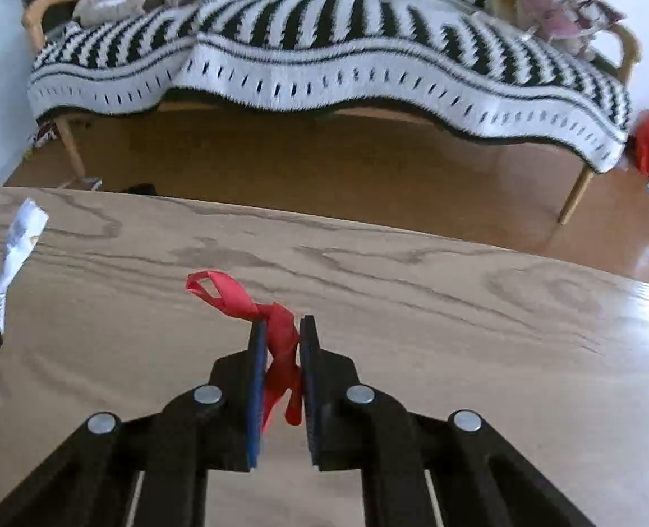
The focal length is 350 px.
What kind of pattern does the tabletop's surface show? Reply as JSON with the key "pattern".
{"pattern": "wood grain"}
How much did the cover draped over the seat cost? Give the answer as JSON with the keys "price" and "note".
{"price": null, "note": "I can't tell what it cost from the photo."}
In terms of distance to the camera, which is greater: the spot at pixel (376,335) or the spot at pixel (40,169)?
The spot at pixel (40,169)
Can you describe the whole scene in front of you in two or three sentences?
My black gripper is over a light wooden tabletop, with a knotted strip of red material between its jaws. Beyond the table, a seat with wooden arms and legs is draped with a black-and-white patterned cover. It stands on a shiny brown floor.
